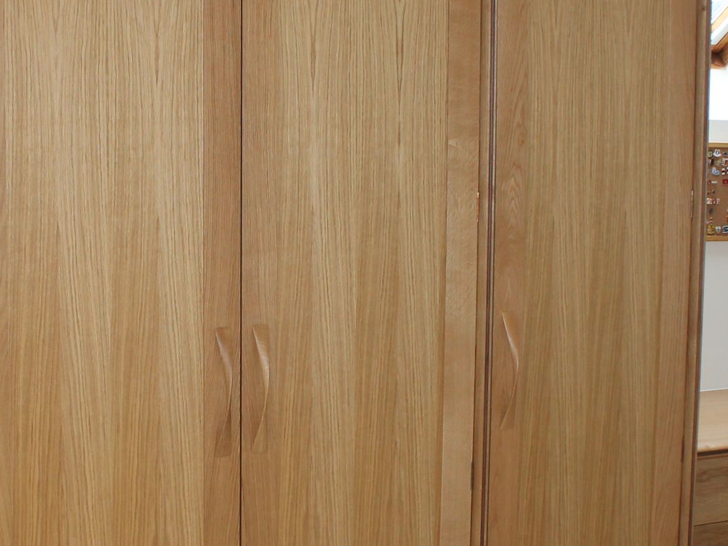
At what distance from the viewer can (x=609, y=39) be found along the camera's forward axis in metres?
2.58

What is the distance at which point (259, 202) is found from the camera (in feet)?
7.21

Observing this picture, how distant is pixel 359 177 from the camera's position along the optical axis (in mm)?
2299

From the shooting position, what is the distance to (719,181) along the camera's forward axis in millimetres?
3801

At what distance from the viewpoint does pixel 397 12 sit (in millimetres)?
2321

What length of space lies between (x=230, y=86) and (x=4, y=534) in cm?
101

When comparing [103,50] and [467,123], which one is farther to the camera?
[467,123]

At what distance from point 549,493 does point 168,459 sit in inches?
37.9

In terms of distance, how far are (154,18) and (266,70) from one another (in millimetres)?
254

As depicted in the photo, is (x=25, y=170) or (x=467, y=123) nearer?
(x=25, y=170)

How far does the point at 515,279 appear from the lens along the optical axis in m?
2.50

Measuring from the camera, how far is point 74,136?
6.65ft

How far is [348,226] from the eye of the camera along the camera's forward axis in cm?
229

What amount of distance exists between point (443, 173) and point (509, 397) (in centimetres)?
55

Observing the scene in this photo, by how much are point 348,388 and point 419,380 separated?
0.60 feet

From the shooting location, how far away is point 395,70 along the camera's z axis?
91.7 inches

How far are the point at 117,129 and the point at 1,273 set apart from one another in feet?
1.20

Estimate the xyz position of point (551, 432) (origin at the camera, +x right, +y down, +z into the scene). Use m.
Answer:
(0.44, 0.38, 2.58)

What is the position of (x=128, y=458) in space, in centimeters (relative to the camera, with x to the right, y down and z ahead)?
(-48, 38, 212)

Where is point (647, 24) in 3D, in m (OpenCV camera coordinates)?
(0.67, -0.59, 2.63)
